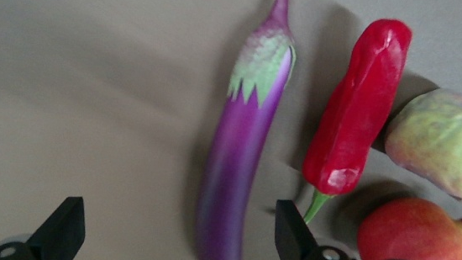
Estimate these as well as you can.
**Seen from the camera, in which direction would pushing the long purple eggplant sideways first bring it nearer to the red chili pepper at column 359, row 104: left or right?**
Right

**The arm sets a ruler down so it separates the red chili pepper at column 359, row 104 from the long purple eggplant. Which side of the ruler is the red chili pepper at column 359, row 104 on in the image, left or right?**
Right

